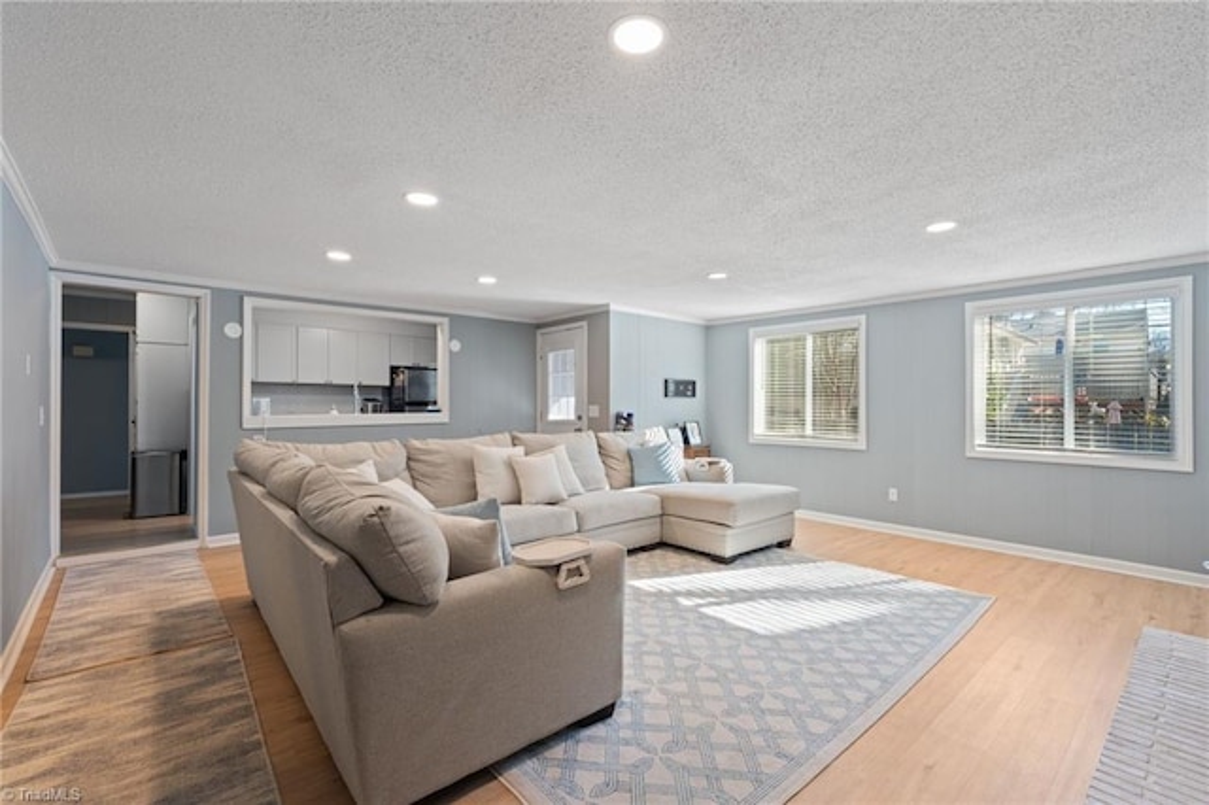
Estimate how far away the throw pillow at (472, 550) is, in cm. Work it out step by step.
Opposite edges: (439, 527), (499, 528)
Physical size ≈ 20.2 cm
Size in pixels = √((499 - 439)² + (528 - 527)²) = 60 px
Focal length ≈ 560 px
Distance from the camera = focal length · physical size / size in pixels = 560 · 20.2 / 60 = 188.5 cm
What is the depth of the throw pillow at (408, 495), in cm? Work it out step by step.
Opposite edges: (383, 481), (434, 511)
Physical size ≈ 31.7 cm
Size in pixels = √((434 - 383)² + (511 - 481)²) = 59 px
Distance from the camera = focal length · physical size / size in pixels = 560 · 31.7 / 59 = 300.9 cm
